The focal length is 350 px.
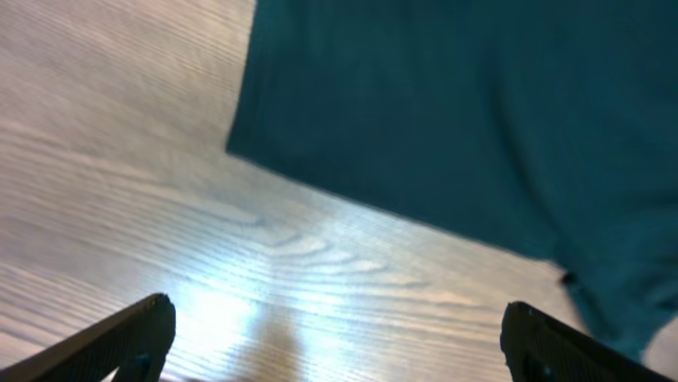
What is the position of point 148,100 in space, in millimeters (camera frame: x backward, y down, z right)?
(-297, -80, -166)

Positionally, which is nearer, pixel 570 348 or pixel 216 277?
pixel 570 348

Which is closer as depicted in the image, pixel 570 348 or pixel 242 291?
pixel 570 348

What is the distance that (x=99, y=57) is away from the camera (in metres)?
0.287

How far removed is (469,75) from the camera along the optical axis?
0.322 m

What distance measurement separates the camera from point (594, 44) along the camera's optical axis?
32.8cm

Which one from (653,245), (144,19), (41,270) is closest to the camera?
(144,19)

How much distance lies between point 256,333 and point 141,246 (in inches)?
5.56

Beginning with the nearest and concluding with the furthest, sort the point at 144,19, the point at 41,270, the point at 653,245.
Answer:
the point at 144,19, the point at 41,270, the point at 653,245

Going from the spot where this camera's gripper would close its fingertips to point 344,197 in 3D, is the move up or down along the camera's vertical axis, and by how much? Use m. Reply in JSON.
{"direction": "up", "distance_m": 0.028}

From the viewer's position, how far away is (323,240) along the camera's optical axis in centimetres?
34.0

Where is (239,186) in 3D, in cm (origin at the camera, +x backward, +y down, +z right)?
(-32.1, -0.5, -9.3)

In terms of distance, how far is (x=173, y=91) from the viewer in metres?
0.298

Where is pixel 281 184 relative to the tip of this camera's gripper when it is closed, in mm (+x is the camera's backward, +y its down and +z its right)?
(-229, -41, -54)

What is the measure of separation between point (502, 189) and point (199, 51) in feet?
1.024

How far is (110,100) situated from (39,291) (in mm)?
193

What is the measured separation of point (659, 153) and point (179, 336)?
1.739ft

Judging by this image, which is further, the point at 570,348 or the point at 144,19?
the point at 144,19

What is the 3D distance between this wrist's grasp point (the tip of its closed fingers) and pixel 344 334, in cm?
29.2

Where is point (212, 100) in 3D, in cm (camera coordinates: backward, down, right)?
(-30.3, -8.1, -11.3)

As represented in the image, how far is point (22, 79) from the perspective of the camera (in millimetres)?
284

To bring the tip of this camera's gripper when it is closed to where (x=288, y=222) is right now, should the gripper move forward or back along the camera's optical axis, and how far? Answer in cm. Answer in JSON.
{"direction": "forward", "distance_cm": 23.7}

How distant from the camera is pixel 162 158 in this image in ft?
1.010

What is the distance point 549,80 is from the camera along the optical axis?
331 millimetres

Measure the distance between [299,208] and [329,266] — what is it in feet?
0.222

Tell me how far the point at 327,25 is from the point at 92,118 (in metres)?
0.219

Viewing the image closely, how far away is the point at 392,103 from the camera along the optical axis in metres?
0.320
